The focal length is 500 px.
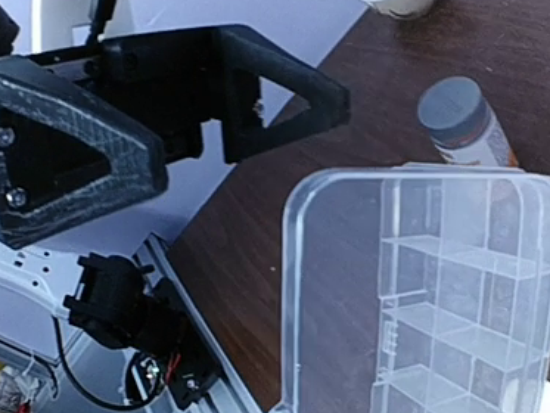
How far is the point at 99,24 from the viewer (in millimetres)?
198

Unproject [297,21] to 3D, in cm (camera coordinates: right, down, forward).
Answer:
(3.3, -28.1, 72.7)

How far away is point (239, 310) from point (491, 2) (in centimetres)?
47.0

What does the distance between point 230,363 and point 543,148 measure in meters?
0.373

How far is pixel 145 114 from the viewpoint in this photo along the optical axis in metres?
0.212

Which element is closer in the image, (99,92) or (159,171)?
(159,171)

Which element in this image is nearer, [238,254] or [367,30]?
[238,254]

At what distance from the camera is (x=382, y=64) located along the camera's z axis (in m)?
0.609

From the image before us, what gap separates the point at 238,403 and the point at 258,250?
0.180m

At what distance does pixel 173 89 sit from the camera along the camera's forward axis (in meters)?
0.219

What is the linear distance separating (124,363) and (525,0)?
2.219ft

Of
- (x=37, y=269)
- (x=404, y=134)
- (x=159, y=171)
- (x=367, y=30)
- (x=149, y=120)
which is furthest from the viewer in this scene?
(x=367, y=30)

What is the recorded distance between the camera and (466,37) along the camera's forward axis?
20.89 inches

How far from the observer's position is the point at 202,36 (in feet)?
0.708

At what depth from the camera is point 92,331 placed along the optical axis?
47.6cm

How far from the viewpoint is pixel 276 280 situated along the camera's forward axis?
529mm

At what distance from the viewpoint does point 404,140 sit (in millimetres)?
513

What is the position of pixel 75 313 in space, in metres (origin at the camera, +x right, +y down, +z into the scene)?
(-0.201, 0.108, 0.470)

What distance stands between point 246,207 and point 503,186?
53.1cm

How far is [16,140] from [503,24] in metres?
0.524

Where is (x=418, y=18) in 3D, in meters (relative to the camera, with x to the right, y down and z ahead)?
(0.186, -0.245, 0.604)

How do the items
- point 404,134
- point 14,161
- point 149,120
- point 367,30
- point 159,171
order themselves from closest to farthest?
point 159,171, point 14,161, point 149,120, point 404,134, point 367,30

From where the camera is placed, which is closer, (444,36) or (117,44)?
(117,44)
